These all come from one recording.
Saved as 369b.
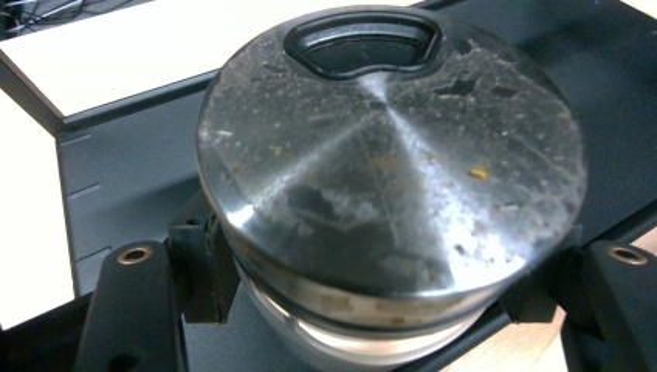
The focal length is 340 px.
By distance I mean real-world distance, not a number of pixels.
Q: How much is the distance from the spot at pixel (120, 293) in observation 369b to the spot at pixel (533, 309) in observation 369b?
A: 91 mm
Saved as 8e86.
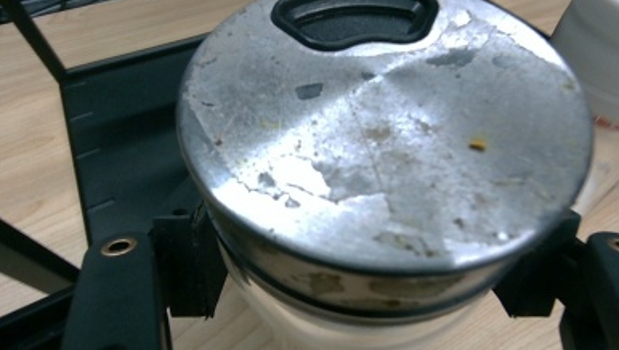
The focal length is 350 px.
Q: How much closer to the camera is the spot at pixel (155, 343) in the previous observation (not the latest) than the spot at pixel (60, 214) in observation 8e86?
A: 136 mm
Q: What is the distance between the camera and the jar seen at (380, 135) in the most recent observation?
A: 64 mm
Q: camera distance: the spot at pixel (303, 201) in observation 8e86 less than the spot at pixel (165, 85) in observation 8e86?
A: yes
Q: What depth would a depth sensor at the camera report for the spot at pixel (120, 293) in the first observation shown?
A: 64 mm
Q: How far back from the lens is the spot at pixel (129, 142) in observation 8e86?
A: 225 mm
